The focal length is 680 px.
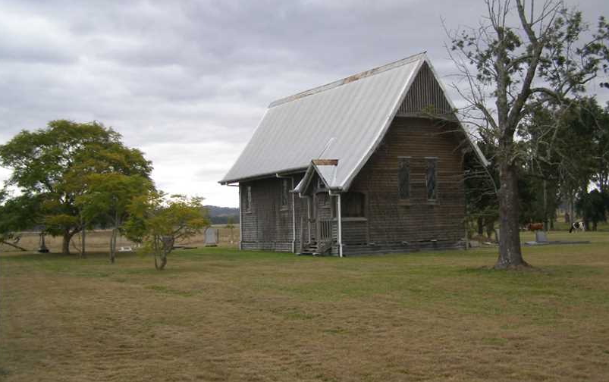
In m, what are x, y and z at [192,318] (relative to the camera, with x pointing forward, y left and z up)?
(11.98, 1.99, -2.26)

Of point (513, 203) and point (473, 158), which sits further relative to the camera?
point (473, 158)

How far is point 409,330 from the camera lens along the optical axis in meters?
10.2

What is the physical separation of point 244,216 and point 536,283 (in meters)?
24.4

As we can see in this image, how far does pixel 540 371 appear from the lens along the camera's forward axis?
751 cm

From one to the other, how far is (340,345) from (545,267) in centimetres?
1290

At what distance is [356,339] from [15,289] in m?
11.4

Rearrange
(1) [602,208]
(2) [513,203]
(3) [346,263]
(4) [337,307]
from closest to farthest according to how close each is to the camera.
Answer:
(4) [337,307] → (2) [513,203] → (3) [346,263] → (1) [602,208]

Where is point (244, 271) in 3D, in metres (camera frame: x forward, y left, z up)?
(21.69, 1.92, -2.59)

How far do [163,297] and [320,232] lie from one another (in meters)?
14.6

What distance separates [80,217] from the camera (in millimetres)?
33413

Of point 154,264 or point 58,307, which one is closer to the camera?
point 58,307

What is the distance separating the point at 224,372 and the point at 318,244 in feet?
69.2

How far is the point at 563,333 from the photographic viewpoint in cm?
958

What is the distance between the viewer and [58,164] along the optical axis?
1459 inches

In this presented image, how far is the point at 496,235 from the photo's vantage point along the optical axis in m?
35.8

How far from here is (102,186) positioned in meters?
29.9

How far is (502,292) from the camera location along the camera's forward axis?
14.4m

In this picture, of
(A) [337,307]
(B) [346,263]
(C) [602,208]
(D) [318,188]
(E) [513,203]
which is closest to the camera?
(A) [337,307]

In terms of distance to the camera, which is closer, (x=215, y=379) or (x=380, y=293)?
(x=215, y=379)

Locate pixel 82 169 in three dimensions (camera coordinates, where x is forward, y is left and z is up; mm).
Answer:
(34387, 11271, 1096)

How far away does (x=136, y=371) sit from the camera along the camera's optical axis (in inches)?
316

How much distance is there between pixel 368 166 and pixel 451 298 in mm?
15719
